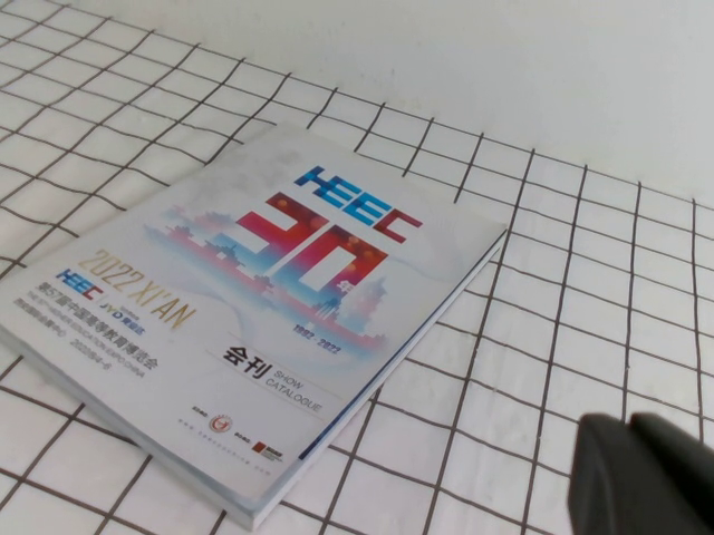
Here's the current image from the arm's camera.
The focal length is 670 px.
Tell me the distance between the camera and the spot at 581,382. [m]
0.427 meters.
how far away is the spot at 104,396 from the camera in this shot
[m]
0.358 meters.
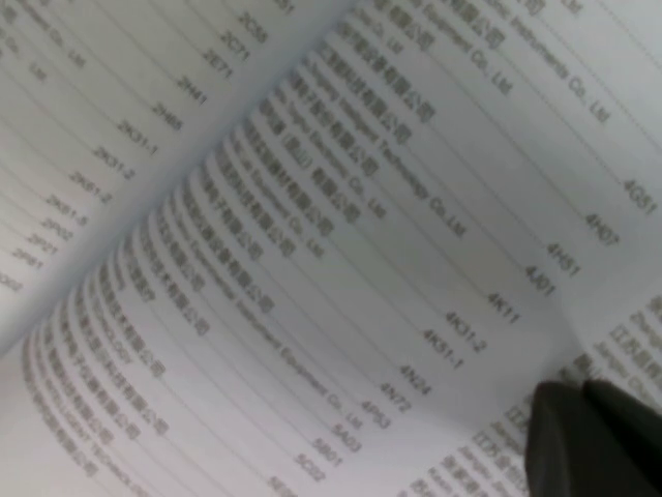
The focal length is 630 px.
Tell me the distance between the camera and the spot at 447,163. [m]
0.119 meters.
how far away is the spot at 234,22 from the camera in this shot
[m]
0.126 meters.
